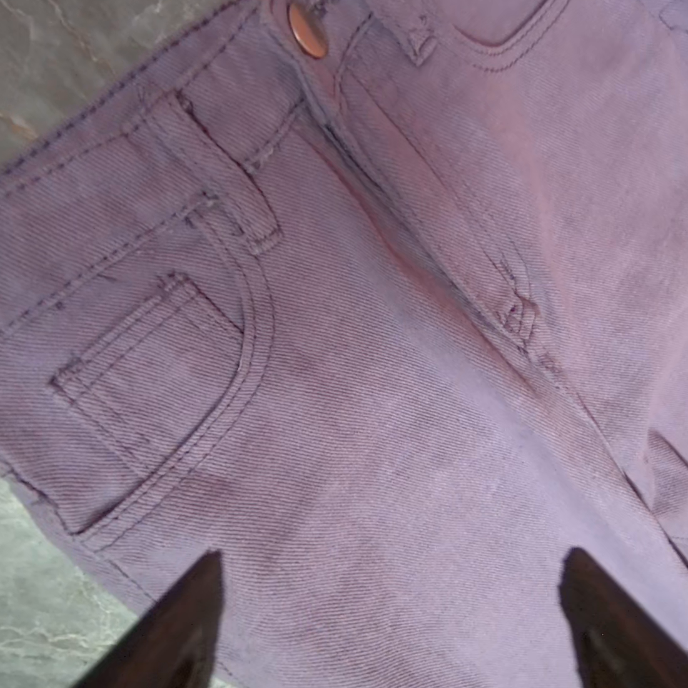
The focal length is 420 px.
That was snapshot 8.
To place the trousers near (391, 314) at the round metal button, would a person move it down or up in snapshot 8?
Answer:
up
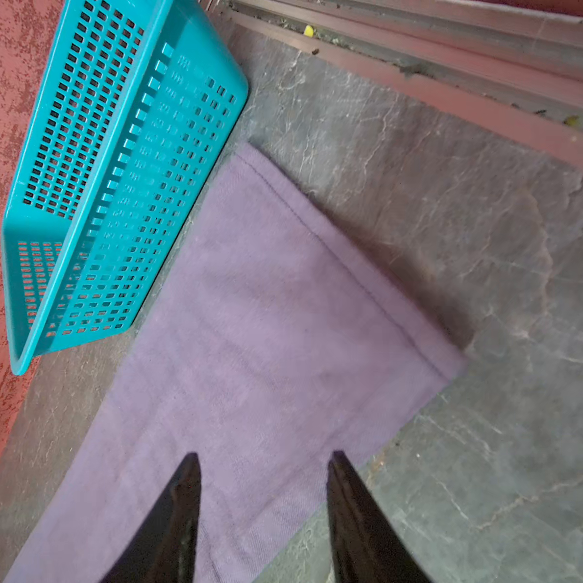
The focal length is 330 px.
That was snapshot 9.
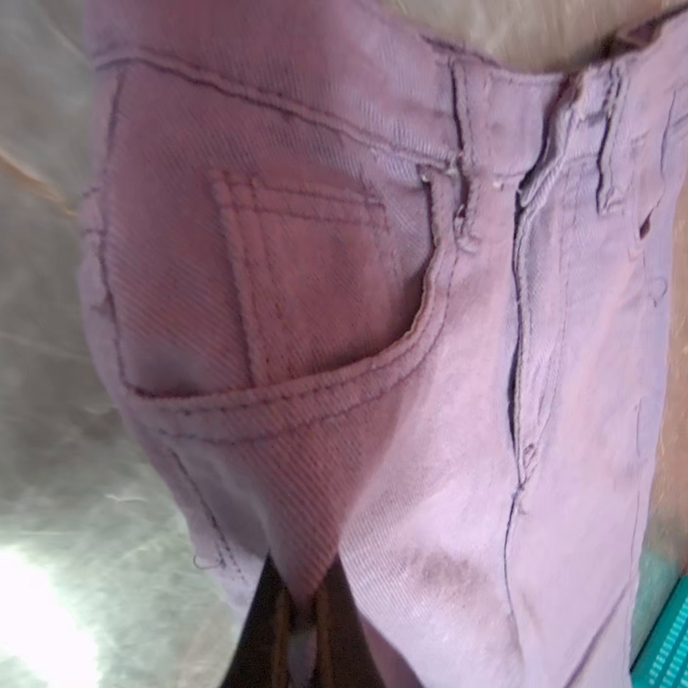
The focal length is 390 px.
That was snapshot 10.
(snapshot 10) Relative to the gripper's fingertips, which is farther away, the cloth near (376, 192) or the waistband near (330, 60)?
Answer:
waistband
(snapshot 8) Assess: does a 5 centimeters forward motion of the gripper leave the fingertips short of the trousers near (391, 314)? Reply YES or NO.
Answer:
YES
